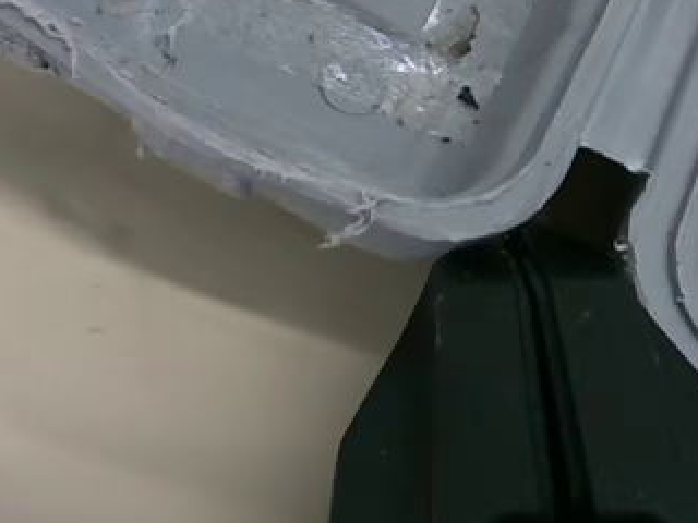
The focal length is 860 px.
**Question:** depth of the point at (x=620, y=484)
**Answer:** 5.9cm.

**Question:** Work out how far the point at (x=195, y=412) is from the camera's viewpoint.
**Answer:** 9.7cm.

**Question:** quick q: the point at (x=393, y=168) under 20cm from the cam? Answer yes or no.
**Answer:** Yes.

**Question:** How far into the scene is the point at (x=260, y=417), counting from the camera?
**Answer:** 9.8cm.

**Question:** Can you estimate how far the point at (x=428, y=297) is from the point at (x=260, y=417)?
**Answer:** 3.0cm.

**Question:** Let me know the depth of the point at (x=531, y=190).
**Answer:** 8.3cm.

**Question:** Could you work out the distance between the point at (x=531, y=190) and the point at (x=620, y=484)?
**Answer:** 3.2cm.

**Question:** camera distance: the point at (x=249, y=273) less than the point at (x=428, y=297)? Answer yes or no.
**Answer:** No.

